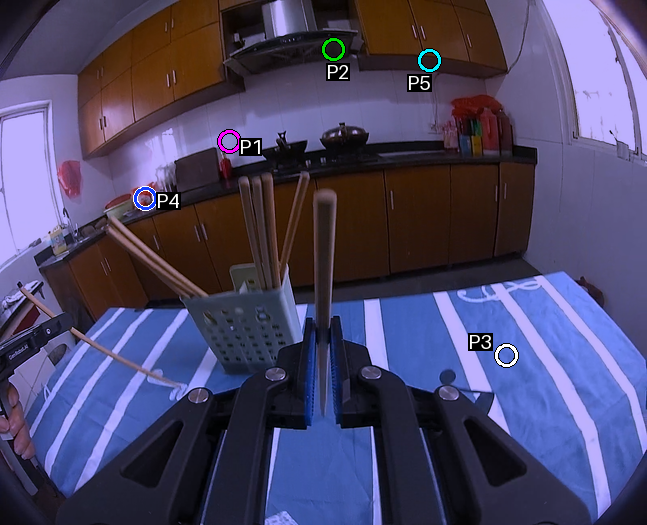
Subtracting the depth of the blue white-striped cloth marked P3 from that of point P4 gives 1.47 metres.
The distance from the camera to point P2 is 1.23 metres.
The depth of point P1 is 1.72 metres.
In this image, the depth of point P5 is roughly 1.17 metres.
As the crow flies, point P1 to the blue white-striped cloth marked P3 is 2.07 metres.
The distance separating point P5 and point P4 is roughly 2.50 metres.
